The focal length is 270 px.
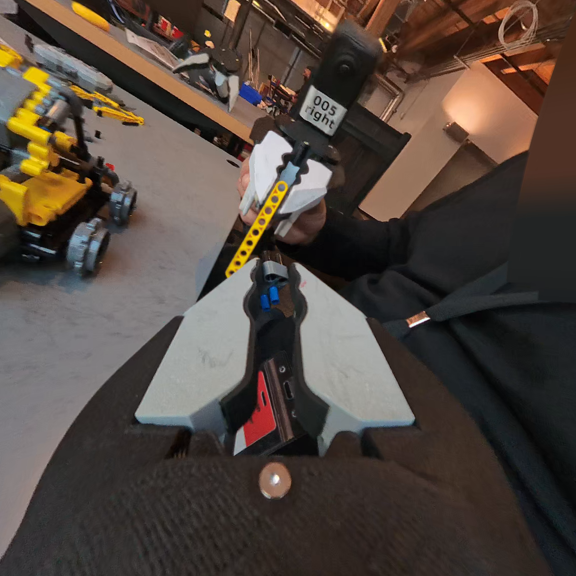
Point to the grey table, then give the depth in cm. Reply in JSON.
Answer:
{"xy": [128, 334], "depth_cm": 16.8}

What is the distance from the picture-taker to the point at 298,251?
369mm

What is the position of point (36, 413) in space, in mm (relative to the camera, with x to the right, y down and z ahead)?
(-111, 55, 115)

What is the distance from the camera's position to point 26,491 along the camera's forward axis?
0.320 feet

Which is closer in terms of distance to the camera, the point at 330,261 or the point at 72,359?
the point at 72,359

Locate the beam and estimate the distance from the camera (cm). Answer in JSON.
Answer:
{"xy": [255, 232], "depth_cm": 16.9}

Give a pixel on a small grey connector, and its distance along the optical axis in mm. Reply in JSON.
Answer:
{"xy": [275, 274], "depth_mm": 136}

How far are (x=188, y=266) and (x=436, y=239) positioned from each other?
0.25 metres

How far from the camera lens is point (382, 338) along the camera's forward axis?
0.287ft

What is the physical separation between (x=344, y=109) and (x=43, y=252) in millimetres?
263

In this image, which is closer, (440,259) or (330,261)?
(440,259)

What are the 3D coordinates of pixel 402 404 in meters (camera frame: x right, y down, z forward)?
(0.028, 0.029, 0.068)

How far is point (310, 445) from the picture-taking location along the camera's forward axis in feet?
0.56

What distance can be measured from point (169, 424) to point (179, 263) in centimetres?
21.0

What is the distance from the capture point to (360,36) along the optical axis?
212mm

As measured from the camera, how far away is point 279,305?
0.29m

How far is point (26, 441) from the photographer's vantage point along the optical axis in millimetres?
107

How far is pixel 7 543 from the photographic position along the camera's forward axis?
0.284 feet

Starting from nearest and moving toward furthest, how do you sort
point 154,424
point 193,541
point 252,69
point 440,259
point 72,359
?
point 193,541
point 154,424
point 72,359
point 440,259
point 252,69

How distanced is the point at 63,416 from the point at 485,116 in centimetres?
674.7
